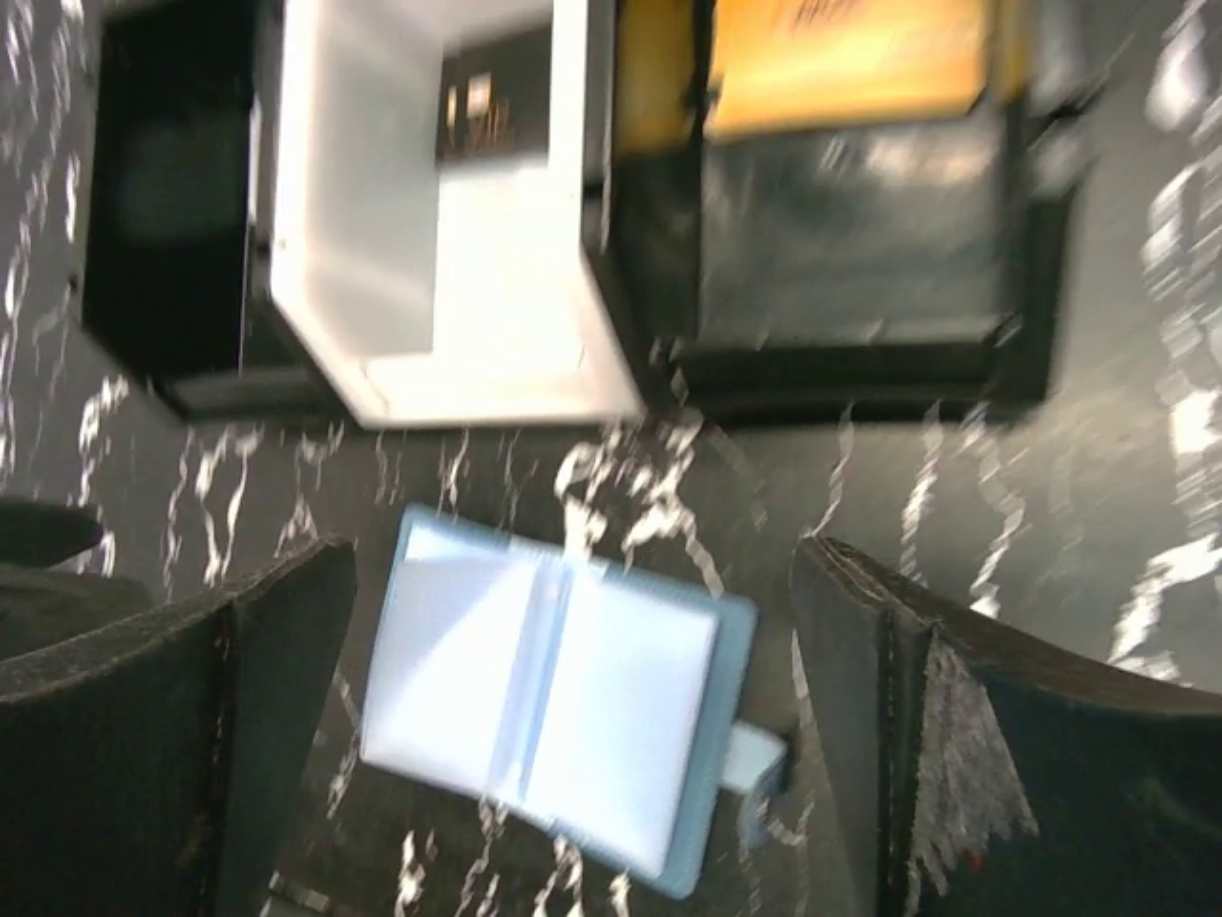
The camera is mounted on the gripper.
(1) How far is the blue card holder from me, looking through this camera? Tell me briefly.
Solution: It's about 28.3 cm away.
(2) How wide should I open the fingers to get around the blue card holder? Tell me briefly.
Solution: 10.5 cm wide.
